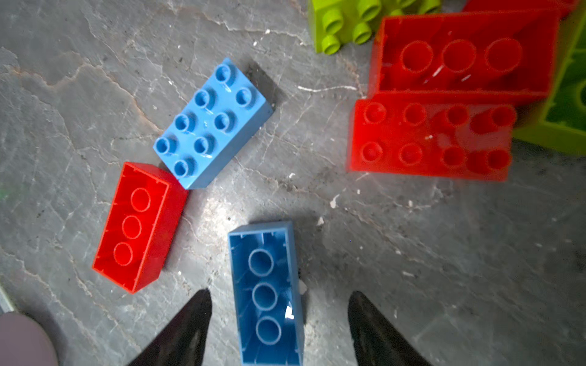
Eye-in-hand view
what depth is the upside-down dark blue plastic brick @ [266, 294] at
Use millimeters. 107 mm
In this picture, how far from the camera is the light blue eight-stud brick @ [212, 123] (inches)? 4.1 in
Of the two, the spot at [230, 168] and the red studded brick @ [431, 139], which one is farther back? The spot at [230, 168]
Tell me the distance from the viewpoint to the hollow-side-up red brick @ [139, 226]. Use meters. 0.116 m
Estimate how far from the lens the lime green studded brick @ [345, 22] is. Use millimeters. 97 mm
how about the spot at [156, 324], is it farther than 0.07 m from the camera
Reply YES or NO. YES
